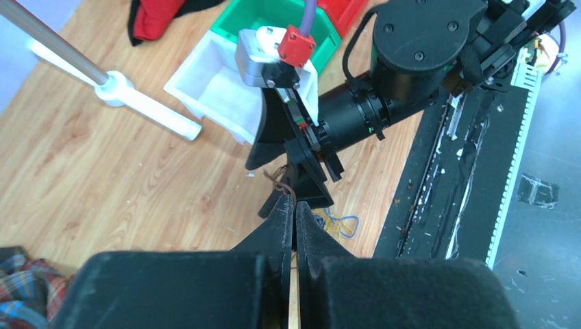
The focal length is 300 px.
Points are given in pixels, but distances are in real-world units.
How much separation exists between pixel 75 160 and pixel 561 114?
82.7 cm

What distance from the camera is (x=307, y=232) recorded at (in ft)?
0.320

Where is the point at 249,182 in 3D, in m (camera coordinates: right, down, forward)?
(-0.075, 0.025, 0.485)

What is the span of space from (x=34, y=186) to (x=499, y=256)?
759mm

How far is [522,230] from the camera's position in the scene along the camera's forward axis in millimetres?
443

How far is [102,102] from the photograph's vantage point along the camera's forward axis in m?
0.533

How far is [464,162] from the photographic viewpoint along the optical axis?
476 millimetres

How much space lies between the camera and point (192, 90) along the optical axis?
49.4 centimetres

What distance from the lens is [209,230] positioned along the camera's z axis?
468mm

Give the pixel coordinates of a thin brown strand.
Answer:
[275, 180]

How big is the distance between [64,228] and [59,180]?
84 mm

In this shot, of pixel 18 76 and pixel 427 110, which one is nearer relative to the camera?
pixel 427 110

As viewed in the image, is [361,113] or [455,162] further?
[455,162]

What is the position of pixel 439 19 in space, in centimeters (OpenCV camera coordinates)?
(8.9, -9.2, 18.1)

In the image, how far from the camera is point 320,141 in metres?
0.237

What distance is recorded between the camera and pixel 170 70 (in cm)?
54.4

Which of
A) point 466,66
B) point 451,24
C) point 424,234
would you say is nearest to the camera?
point 451,24

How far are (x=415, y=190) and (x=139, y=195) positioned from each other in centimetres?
45.2
